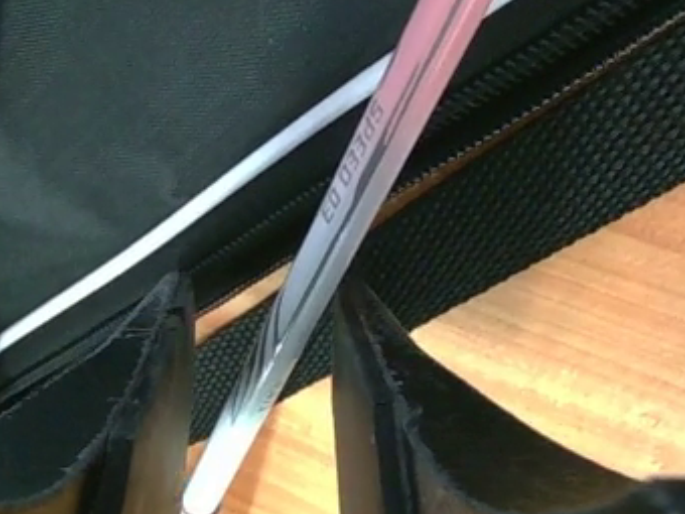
**Question:** Tell me: point (142, 67) or point (587, 31), which is nearer the camera?
**Answer:** point (587, 31)

**Question:** Which of point (534, 436) and point (613, 152) is the camera farther from?
**Answer:** point (613, 152)

**Question:** Tell me the distance from the camera to point (206, 103).
**Answer:** around 0.129 m

**Question:** camera to point (559, 79) distance pls
**Answer:** around 0.117 m

**Question:** depth of point (458, 130)
**Answer:** around 0.124 m

